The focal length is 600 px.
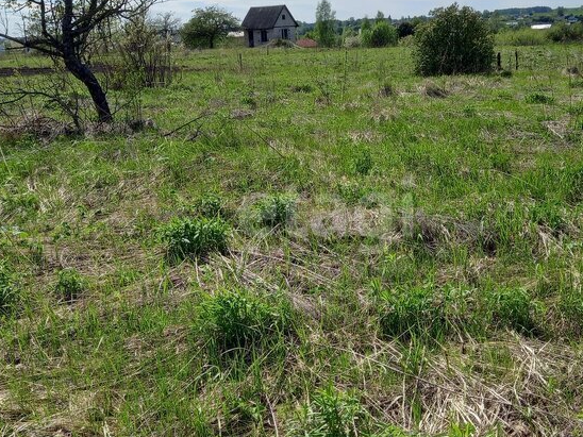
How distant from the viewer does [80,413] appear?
3.50 meters

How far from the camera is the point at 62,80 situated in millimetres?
11519

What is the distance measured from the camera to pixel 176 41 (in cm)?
1990

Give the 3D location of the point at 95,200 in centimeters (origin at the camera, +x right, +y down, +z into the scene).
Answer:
(-234, -21, 733)

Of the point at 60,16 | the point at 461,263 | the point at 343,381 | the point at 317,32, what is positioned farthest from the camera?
the point at 317,32

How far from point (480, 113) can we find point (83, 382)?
32.3 ft

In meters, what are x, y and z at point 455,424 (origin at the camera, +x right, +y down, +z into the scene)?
(0.82, 1.02, 2.87)

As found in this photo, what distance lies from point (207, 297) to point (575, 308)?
2758 mm

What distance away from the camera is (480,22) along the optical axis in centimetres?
2057

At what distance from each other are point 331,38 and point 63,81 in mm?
34931

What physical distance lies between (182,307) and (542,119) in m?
8.51

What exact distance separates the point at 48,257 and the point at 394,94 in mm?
10605

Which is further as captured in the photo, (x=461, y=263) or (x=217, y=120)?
(x=217, y=120)

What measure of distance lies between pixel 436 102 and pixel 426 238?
27.3ft

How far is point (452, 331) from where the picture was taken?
4175 millimetres

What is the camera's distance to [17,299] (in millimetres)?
4912

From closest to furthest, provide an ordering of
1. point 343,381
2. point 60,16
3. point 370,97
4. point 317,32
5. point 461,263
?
point 343,381, point 461,263, point 60,16, point 370,97, point 317,32

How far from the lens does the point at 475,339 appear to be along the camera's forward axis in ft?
13.4

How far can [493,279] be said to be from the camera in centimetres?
488

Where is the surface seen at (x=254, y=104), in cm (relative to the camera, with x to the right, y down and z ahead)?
(-83, -264, 1415)

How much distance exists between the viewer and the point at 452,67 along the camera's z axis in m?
20.6

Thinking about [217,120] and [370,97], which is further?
[370,97]

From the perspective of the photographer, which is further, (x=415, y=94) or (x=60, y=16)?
(x=415, y=94)
